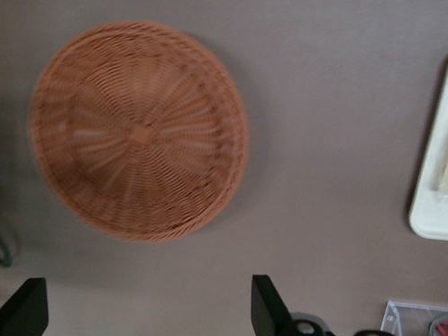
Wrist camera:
Query: What's the remaining forward stroke to the basket located at x=138, y=122? Round it. Tell me briefly.
Result: Approximately 34 cm.
Query: Where do I need to move, side to side and up and down, to be pointing at the basket located at x=138, y=122? Round it. Tell me briefly.
Result: The offset is 7 cm left and 5 cm up.
